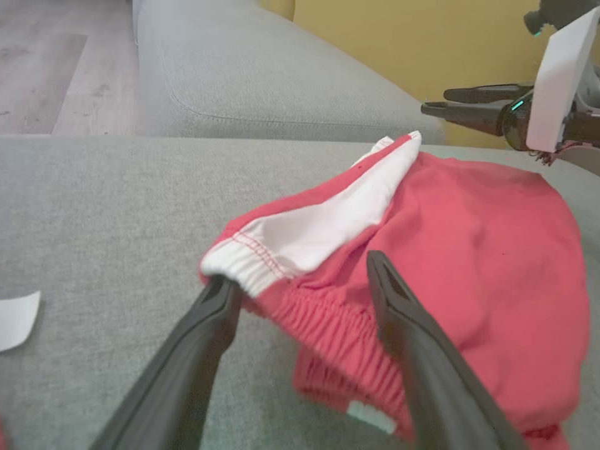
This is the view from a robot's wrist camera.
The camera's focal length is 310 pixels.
Q: Is point (88, 71) more than 1000 mm from where the picture was taken?
A: Yes.
Q: Along the viewing direction, how far away is point (212, 164)? In mm, please. Roughly is fine.
A: About 244 mm.
Q: Compare the depth of point (540, 407) and the garment at (468, 263); which is closer to the camera?
A: Point (540, 407).
Q: Which is more close to camera, point (596, 359) or point (440, 44)?
A: Point (596, 359).
Q: How far is point (15, 257) from where the picture was taken? In mm, please. Roughly is fine.
A: About 140 mm.
Q: Depth to point (255, 380), please. In mm, please. Roughly is fine.
A: About 118 mm.
Q: How far are the garment at (468, 263) and point (88, 71) from each other? In mm, please. Roughly is fine.
A: About 1638 mm.
